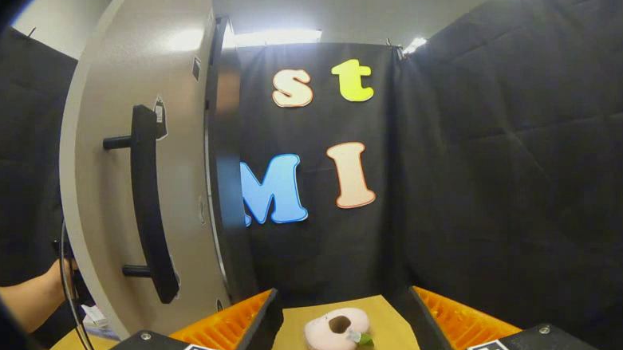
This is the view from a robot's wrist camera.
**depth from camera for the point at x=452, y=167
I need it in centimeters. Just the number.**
82

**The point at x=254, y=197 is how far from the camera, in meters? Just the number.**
1.02

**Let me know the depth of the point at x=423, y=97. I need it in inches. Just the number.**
39

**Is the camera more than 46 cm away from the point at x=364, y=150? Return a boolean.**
true

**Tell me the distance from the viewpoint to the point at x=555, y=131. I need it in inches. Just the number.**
18

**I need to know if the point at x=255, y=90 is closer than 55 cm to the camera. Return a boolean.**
false

